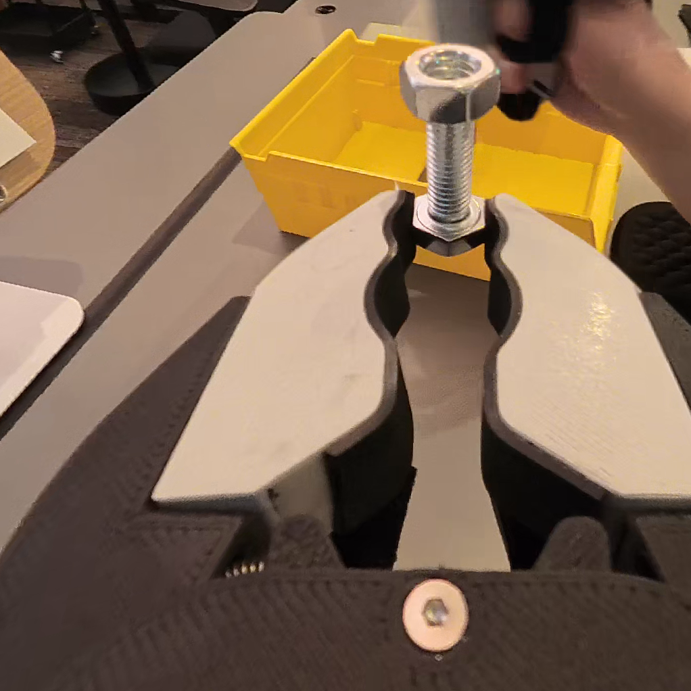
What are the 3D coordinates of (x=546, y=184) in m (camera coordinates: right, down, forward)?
(0.201, -0.161, 0.491)

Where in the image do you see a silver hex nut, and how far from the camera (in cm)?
(450, 87), 8.7 cm

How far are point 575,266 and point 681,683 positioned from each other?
6.4 cm

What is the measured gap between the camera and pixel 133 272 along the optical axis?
1.671ft

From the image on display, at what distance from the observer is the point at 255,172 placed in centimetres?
44.1

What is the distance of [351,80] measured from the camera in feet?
1.784

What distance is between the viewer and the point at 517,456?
0.231 ft

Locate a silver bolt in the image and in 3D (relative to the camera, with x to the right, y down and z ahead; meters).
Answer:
(447, 173), at (0.021, -0.036, 0.105)

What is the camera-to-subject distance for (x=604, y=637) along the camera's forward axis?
0.167 feet

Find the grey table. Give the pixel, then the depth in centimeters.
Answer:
(141, 219), 54.7 centimeters

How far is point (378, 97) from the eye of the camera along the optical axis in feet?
1.815

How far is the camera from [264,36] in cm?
74.8

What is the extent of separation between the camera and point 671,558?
0.190 ft

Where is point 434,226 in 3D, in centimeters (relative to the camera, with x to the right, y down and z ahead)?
(2.1, -2.7, 11.7)
